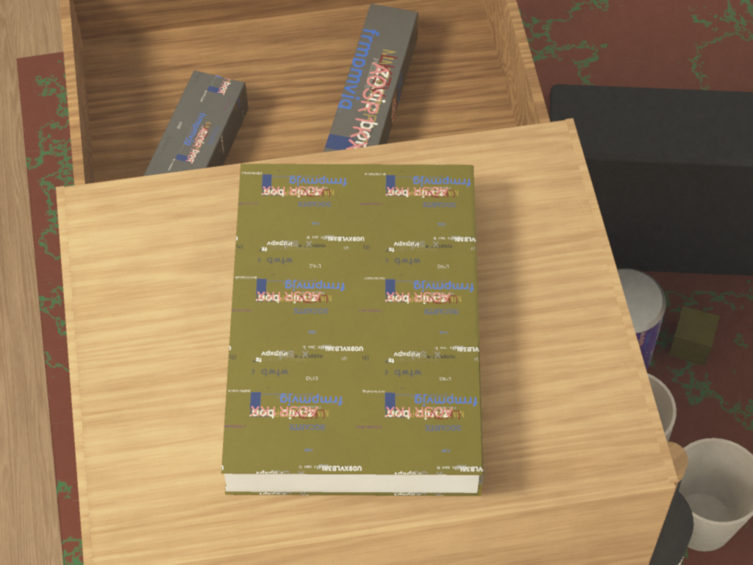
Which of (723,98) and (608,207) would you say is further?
(723,98)

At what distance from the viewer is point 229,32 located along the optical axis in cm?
144.1

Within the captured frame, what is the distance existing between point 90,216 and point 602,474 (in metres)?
0.418

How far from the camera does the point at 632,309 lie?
1569 millimetres

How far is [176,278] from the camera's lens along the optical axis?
1172 millimetres

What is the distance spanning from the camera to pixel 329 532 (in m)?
1.067

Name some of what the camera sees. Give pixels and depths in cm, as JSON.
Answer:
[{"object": "block", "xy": [694, 335], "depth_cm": 163.7}, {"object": "cup", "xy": [717, 491], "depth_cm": 157.0}]

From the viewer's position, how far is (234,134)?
1373 millimetres

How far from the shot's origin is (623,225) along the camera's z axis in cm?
163.2

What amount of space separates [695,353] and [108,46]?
2.164 ft

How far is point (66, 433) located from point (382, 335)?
0.611m

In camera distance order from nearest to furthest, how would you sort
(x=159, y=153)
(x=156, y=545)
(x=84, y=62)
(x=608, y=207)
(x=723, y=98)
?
1. (x=156, y=545)
2. (x=159, y=153)
3. (x=84, y=62)
4. (x=608, y=207)
5. (x=723, y=98)

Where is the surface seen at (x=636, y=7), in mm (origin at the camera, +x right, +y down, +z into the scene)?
(306, -323, 1920)

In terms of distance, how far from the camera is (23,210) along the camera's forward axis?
9.324 ft

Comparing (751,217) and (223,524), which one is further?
(751,217)

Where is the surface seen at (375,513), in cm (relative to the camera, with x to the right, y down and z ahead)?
(-0.1, 15.2, 107.4)

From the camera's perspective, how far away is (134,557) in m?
1.058

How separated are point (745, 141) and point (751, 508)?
1.554 feet
